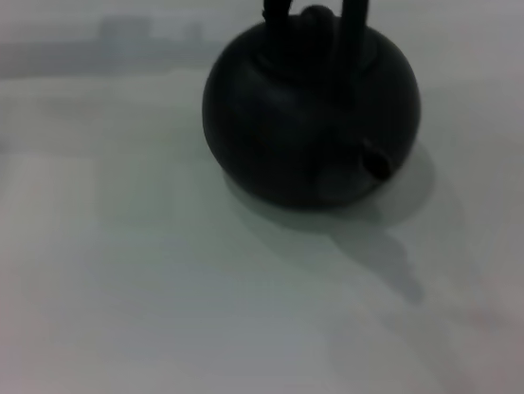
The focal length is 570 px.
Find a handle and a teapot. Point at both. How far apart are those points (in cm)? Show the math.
Handle: pixel (353, 9), depth ≈ 27.1 cm
Teapot: pixel (297, 133), depth ≈ 29.4 cm
Difference in the image plane ≈ 6.0 cm
Depth difference = 29.4 − 27.1 = 2.3 cm
Distance = √(difference in the image plane² + depth difference²) = √(6.0² + 2.3²) = 6.4 cm
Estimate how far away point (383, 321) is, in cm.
29.8
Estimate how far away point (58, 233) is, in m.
0.344
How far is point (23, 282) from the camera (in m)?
0.320
